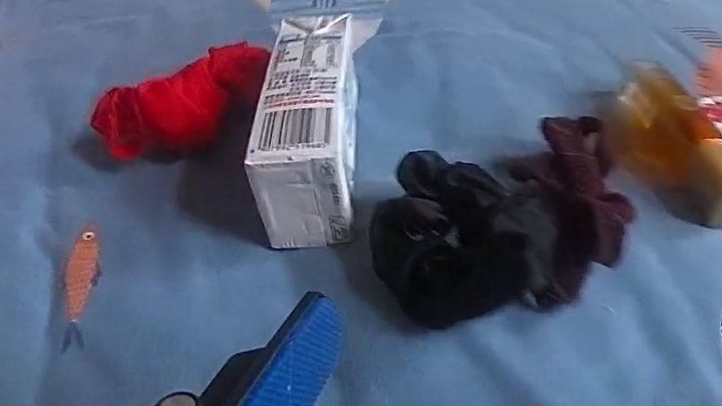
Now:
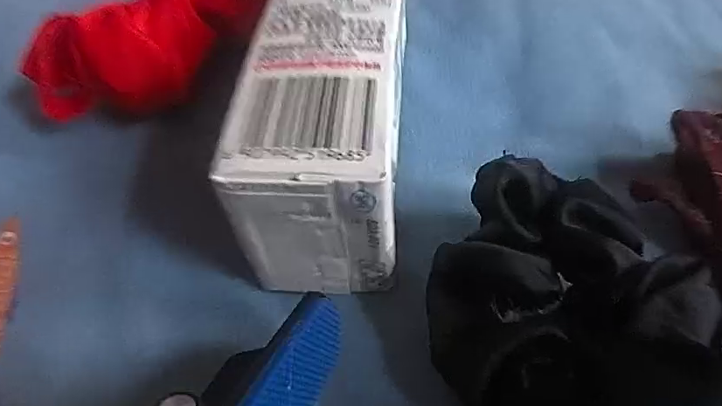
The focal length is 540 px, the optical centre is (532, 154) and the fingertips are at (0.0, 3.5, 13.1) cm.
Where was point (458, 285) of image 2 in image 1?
[387, 222]
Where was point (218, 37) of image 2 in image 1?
[231, 98]
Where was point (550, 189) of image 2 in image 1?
[442, 167]
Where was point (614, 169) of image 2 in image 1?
[504, 163]
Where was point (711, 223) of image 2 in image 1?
[564, 185]
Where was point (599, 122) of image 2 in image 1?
[493, 132]
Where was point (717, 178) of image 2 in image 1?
[566, 156]
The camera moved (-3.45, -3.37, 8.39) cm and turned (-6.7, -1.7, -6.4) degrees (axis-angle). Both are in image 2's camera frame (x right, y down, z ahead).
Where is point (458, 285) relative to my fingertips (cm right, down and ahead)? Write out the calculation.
Match in image 1: (387, 222)
Lens distortion: small
With the camera's turn undone = (387, 222) rotated by (6.7, 1.7, 6.4) degrees = (402, 143)
Disparity in y = 143 - 285 = -142 px
Pixels from centre = 143 - 154 = -11 px
Depth = (focal length * move down - pixels from centre * move ahead) / disparity = (540 * (-3.37) - (-11) * 8.39) / (-142) = (-1819.8 - (-92.29)) / (-142) = -1727.51 / (-142) = 12.2 cm
Right of the camera = (x - centre x) * depth / focal length = (458 - 532) * 12.2 / 540 = -1.7 cm
Down from the camera = (y - centre y) * depth / focal length = (285 - 154) * 12.2 / 540 = 3.0 cm
From the fingertips = (right, down, depth) - fingertips = (-1.7, 3.0, 12.2) - (0.0, 3.5, 13.1) = (-1.7, -0.5, -0.9) cm
Would the fingertips close on that exact spot? yes
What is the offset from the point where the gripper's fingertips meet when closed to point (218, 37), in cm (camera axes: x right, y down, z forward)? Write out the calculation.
Match in image 1: (231, 98)
Lens distortion: too large to triangulate
Depth: about 15.4 cm
Right of the camera: about -10.4 cm
Down from the camera: about -3.9 cm
From the fingertips = (right, down, depth) - fingertips = (-10.4, -3.9, 15.4) - (0.0, 3.5, 13.1) = (-10.4, -7.4, 2.3) cm
Would the fingertips close on that exact spot? no
